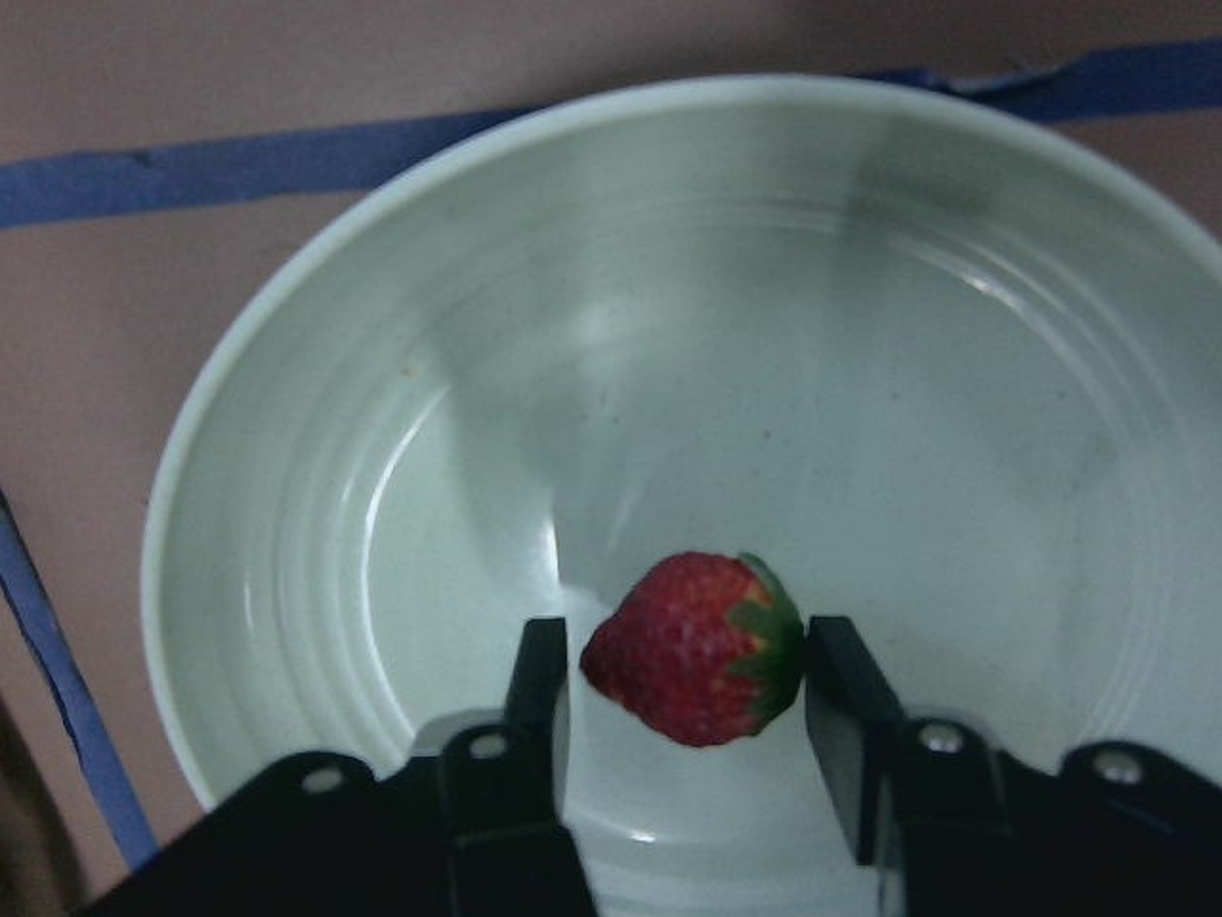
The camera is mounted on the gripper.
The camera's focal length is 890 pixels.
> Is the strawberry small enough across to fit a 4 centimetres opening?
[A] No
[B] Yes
[B] Yes
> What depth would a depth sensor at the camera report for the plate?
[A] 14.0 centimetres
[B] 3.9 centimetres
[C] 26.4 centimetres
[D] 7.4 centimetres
[A] 14.0 centimetres
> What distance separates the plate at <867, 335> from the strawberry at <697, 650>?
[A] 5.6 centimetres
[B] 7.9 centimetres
[A] 5.6 centimetres
